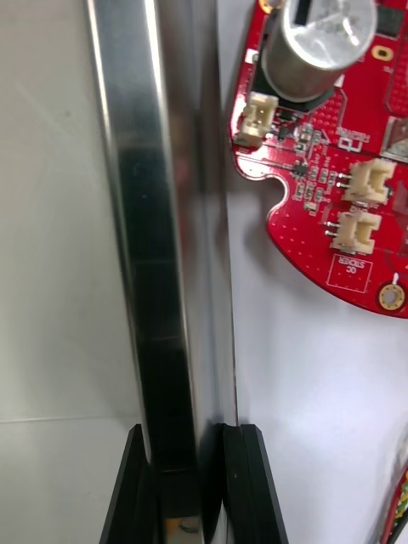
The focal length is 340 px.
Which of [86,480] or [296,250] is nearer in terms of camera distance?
[296,250]

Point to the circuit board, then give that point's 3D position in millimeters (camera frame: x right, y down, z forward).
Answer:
(331, 169), at (29, -22, 71)

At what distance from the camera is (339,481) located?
109 mm

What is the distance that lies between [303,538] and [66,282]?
118 millimetres

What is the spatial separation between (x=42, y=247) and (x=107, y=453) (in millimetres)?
69

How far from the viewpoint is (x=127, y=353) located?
0.314 feet

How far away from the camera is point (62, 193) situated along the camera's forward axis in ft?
0.28

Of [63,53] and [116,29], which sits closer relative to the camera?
[116,29]

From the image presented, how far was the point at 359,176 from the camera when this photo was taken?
68 millimetres

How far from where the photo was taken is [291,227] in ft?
0.24

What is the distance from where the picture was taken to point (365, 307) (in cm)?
7.5

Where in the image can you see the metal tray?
[162,212]

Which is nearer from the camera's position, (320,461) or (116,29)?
(116,29)

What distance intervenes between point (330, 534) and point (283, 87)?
0.457ft

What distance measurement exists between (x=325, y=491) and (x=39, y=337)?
0.10 metres

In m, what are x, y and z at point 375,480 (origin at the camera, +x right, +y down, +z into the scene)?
(0.058, 0.068, 0.109)

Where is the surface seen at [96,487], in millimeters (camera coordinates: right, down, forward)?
(-34, 73, 112)

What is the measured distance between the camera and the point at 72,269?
0.09 m

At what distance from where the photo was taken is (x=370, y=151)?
7.1cm

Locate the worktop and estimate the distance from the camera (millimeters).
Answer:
(51,212), 86 millimeters
